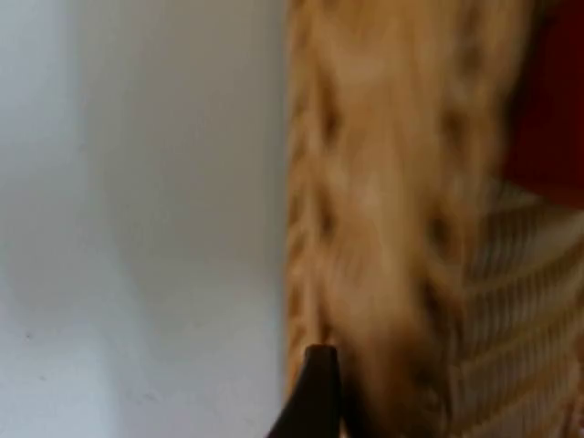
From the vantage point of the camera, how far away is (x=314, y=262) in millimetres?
134

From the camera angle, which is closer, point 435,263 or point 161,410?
point 435,263

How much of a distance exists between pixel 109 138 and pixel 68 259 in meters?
0.029

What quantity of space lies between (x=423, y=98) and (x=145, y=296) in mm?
80

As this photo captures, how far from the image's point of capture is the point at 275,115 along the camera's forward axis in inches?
5.79

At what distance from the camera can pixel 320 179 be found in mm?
128

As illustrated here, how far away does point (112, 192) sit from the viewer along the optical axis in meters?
0.128

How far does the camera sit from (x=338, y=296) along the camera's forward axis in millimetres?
122

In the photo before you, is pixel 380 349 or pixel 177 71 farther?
pixel 177 71

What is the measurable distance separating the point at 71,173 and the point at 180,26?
41mm

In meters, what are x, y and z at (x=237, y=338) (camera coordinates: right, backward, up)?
(-0.016, -0.156, -0.030)

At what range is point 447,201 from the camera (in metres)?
0.113

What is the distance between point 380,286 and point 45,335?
7.6 cm

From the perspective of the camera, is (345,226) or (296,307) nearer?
(345,226)

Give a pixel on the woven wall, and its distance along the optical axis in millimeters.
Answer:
(383,228), 114 millimeters

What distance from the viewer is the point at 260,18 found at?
13.8 centimetres

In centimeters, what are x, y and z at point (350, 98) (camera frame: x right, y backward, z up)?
(1.2, -11.9, 2.8)

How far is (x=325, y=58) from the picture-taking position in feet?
0.403
